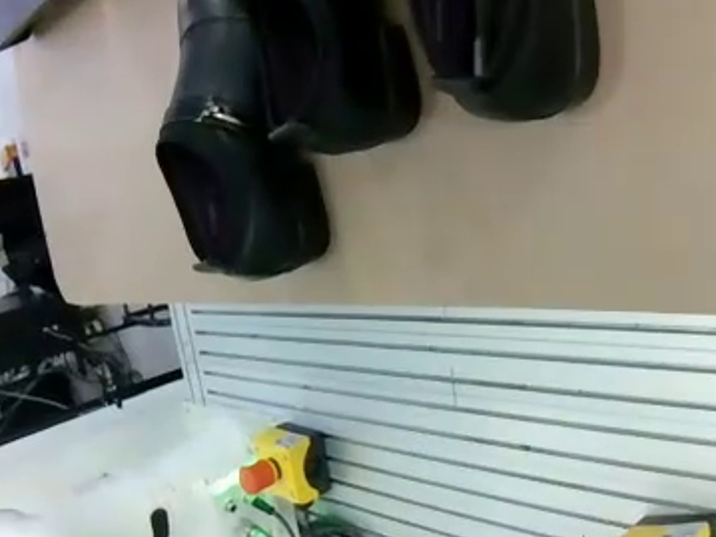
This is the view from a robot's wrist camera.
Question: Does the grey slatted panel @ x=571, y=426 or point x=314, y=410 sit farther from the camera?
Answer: point x=314, y=410

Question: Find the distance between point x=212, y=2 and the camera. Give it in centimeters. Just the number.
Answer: 54.9

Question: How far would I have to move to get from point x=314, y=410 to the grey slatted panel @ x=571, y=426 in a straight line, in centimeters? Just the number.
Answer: 35.7

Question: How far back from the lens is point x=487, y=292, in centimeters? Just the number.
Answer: 47.3

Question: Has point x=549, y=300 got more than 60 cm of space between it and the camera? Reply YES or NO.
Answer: NO.

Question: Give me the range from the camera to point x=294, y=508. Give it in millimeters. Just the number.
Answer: 890

